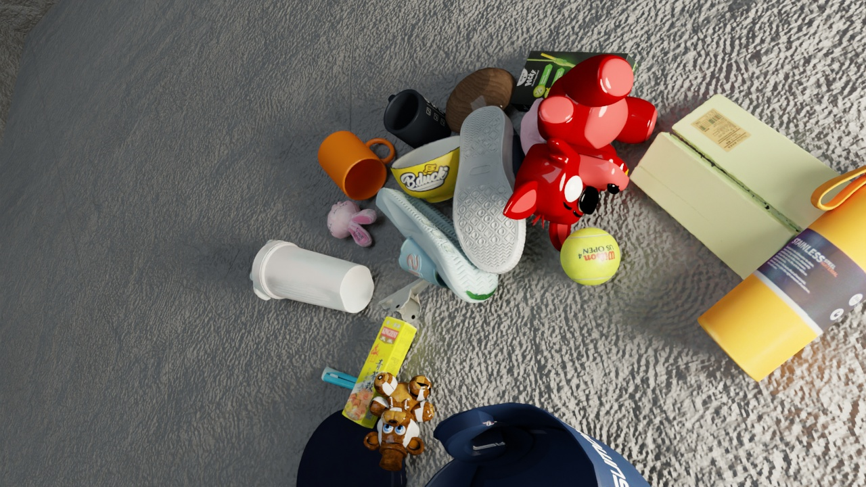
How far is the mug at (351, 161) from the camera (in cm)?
100.2
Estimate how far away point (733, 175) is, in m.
0.618
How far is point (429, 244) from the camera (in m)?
0.793
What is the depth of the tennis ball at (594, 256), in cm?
69.8
